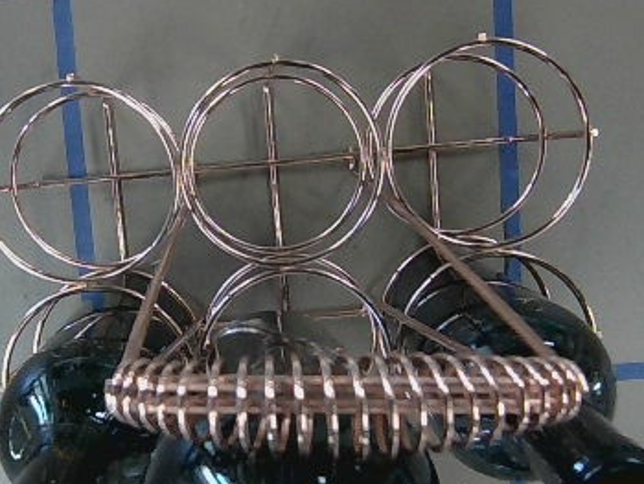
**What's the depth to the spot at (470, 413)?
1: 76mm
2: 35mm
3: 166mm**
3

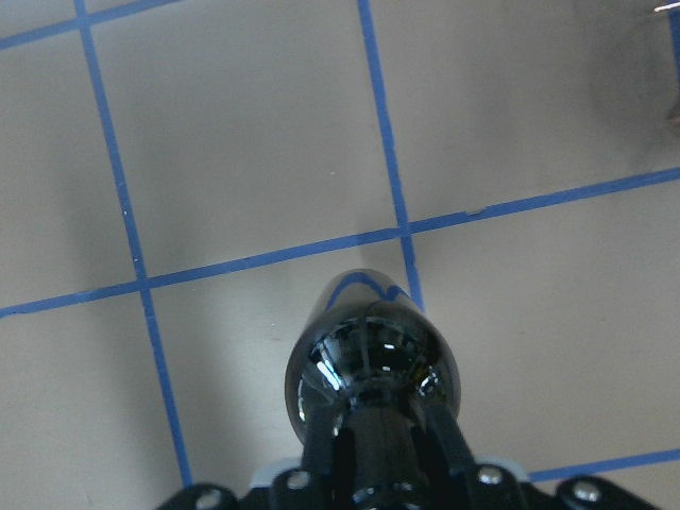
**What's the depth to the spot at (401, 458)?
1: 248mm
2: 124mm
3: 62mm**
2

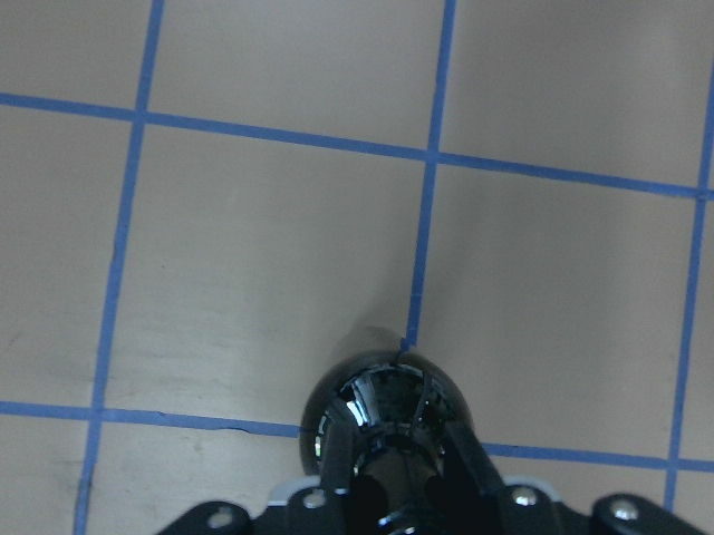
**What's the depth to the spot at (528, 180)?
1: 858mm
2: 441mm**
2

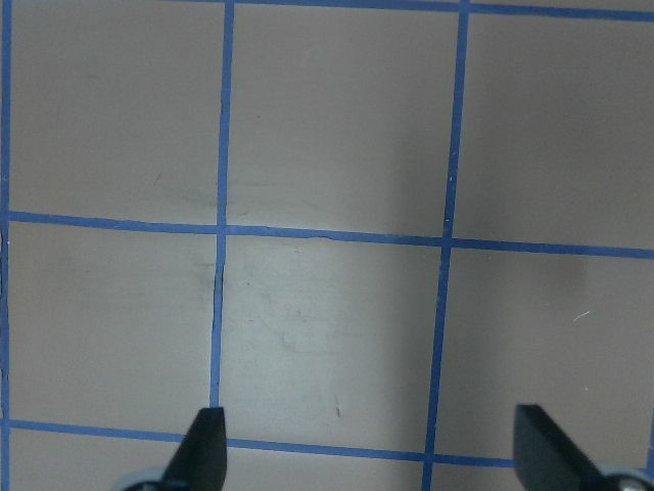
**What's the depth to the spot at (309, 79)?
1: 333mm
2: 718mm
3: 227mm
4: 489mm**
4

